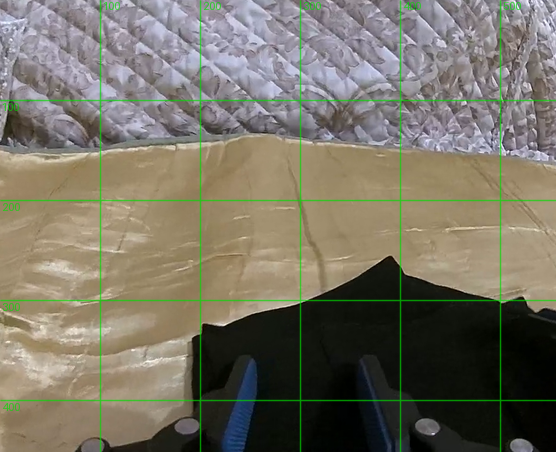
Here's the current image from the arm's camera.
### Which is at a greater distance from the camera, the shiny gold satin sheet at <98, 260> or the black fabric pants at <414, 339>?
the shiny gold satin sheet

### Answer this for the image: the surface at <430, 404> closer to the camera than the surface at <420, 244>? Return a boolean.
true

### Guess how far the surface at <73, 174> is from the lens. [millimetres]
293 mm

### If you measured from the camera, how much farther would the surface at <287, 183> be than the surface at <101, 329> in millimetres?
125 mm

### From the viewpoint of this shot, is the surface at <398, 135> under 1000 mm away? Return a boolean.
true

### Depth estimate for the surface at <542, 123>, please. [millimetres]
431 mm

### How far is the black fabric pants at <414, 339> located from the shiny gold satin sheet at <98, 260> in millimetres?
212 mm

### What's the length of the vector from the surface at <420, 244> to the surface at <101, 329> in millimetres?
223 mm

